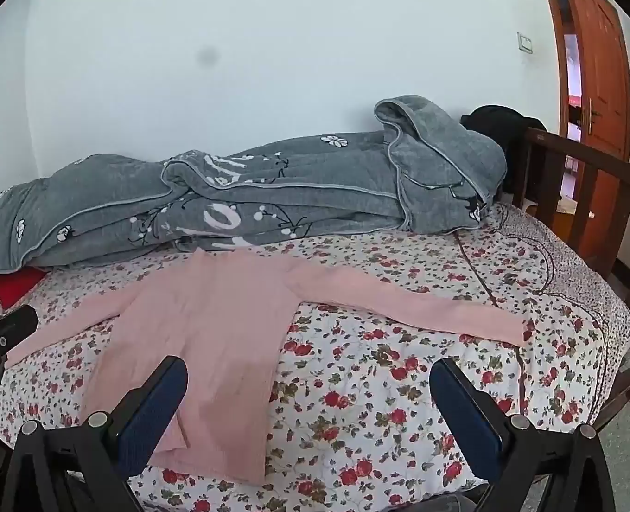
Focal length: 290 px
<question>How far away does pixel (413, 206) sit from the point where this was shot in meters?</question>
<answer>0.672 m.</answer>
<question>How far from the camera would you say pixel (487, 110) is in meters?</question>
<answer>0.681 m.</answer>
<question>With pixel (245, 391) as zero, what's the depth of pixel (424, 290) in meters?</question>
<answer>0.160 m.</answer>
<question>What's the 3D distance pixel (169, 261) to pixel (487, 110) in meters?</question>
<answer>1.027 m.</answer>
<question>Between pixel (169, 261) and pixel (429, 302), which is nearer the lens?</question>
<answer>Pixel (429, 302).</answer>
